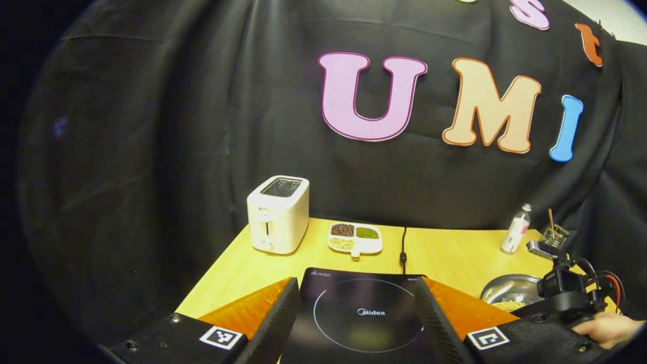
Question: How far from the camera would you say the small bottle @ (x=516, y=229) is? In meters, please.
Answer: Maybe 0.50 m.

Question: How far from the camera would you say the spot at pixel (x=288, y=104) is? In meters, please.
Answer: Maybe 0.70 m.

Question: How far from the camera would you say the spot at pixel (x=245, y=87) is? In meters, please.
Answer: Maybe 0.70 m.

Question: How far from the camera would you say the pot @ (x=510, y=290) is? In meters, please.
Answer: Maybe 0.32 m.

Question: How far from the camera would you say the cooktop @ (x=361, y=327) is? In meters, please.
Answer: Maybe 0.31 m.

